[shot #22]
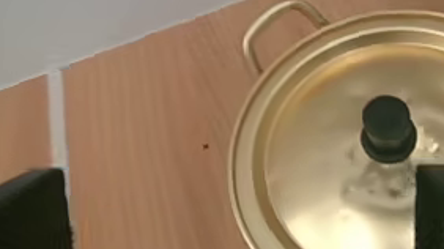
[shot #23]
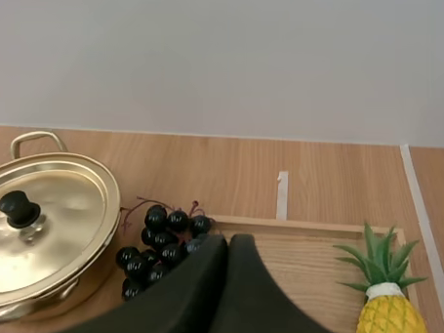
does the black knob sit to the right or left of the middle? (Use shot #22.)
Right.

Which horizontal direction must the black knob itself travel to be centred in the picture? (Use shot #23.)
Right.

